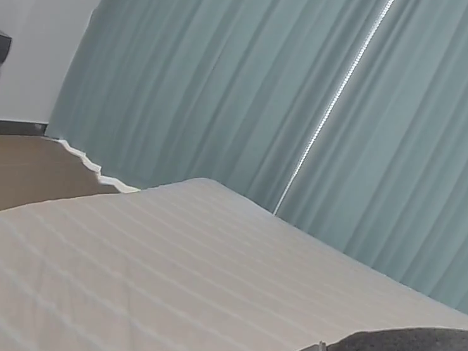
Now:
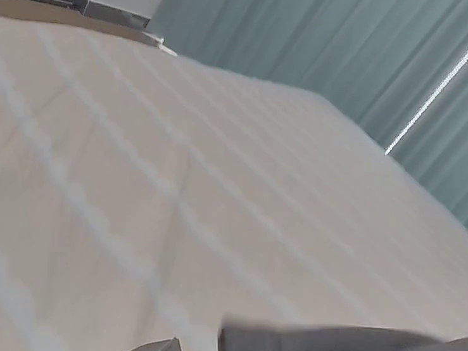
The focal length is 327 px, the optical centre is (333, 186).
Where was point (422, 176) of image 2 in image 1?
[311, 226]
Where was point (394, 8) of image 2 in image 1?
[261, 86]
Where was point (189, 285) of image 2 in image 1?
out of view
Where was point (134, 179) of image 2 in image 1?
[105, 313]
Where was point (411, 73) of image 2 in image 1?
[285, 139]
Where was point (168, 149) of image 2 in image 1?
[114, 287]
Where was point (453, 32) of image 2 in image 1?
[313, 98]
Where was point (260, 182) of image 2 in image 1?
[173, 289]
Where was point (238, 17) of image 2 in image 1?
[127, 114]
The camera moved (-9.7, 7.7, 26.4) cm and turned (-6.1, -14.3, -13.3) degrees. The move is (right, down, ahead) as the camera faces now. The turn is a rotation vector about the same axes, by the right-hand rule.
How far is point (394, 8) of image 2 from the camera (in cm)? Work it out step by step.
Same point in image 1: (261, 86)
Lens distortion: too large to triangulate
Estimated depth ~ 135.5 cm
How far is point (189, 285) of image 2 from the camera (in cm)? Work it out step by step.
Same point in image 1: out of view, so can't triangulate
Estimated depth ~ 20.6 cm
